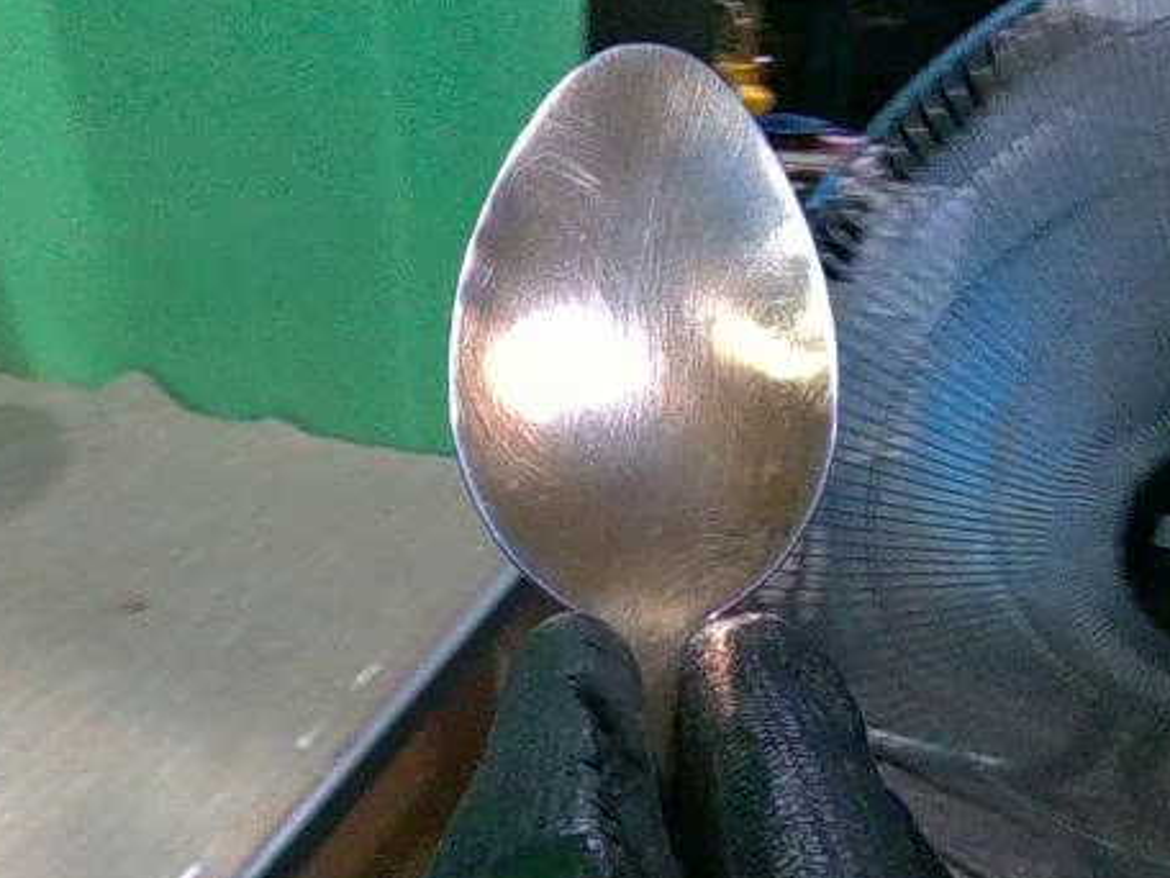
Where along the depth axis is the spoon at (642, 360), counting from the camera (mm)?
116mm
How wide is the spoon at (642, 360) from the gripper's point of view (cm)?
4.7cm
